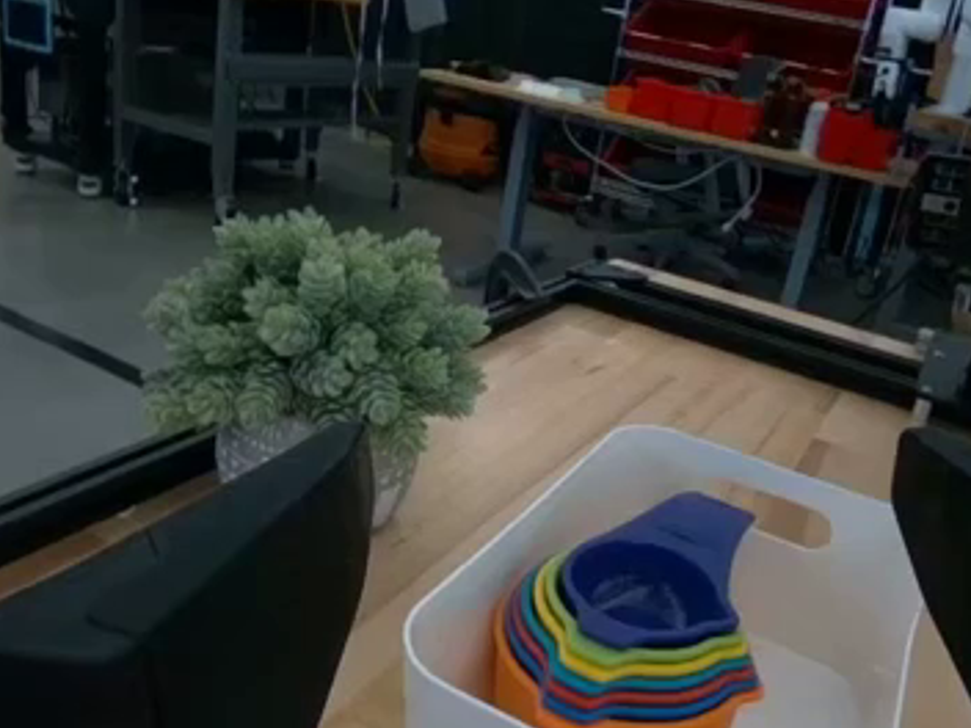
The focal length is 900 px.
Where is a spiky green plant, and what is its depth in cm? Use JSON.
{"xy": [318, 329], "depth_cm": 35.7}
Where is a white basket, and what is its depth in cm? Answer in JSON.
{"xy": [826, 599], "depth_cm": 34.5}
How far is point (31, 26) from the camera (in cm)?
352.2
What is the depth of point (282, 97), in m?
3.730
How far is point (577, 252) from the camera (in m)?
3.593
